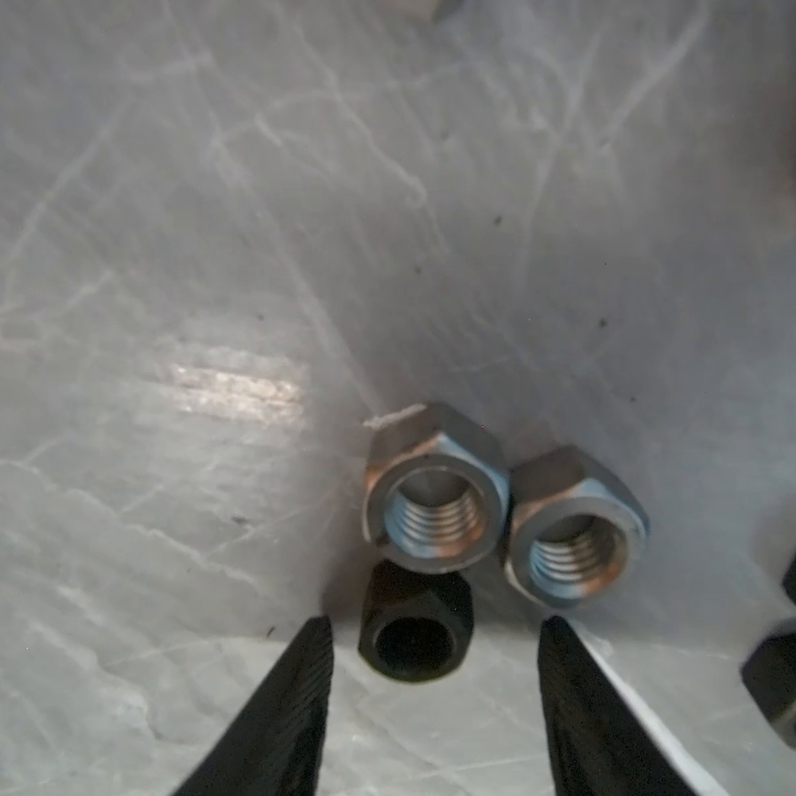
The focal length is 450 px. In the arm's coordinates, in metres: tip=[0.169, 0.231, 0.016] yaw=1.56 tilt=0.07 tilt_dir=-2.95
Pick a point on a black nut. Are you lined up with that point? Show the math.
Black nut: pixel (415, 637)
Spot straight below the gripper: (430, 640)
Gap right in the picture ≈ -0.003 m
Gap up in the picture ≈ 0.005 m
Picture right, in the arm's axes = (cos(yaw), sin(yaw)) = (cos(1.56), sin(1.56)) = (0.011, 1.000)
Picture up, in the arm's axes = (-sin(yaw), cos(yaw)) = (-1.000, 0.011)
Move = gap right × picture right + gap up × picture up = -0.003 × (0.011, 1.000) + 0.005 × (-1.000, 0.011) = (-0.005, -0.003) m
New position = tip + move = (0.169, 0.231) + (-0.005, -0.003) = (0.164, 0.228) m
Distance to move = √((-0.005)² + (-0.003)²) = 0.006 m
Lined up (within 0.02 m)? 0.006 < 0.02, so yes
